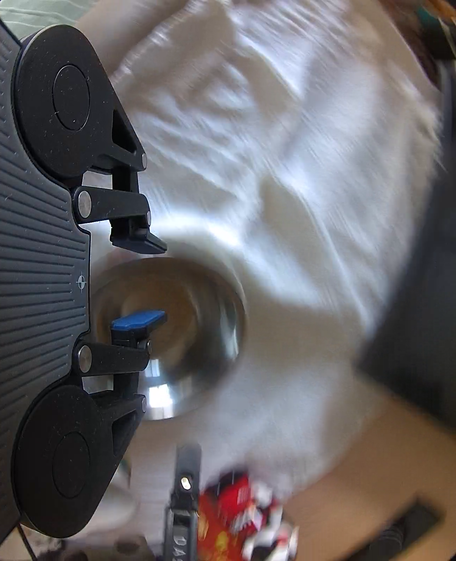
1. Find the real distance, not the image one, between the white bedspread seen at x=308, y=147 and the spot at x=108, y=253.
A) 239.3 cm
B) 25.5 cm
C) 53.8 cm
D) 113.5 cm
B
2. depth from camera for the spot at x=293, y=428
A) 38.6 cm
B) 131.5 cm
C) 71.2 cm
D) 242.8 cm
A
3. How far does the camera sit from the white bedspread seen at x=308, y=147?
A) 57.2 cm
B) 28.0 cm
B
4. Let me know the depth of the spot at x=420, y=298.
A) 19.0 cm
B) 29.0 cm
B
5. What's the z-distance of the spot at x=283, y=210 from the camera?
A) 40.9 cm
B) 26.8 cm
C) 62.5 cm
B
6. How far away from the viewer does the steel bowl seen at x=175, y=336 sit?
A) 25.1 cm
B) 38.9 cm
A
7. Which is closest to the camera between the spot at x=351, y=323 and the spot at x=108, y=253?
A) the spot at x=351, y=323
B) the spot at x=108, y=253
B
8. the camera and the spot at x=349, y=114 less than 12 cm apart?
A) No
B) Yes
A
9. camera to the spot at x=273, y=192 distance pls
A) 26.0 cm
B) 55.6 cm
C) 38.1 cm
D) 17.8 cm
A
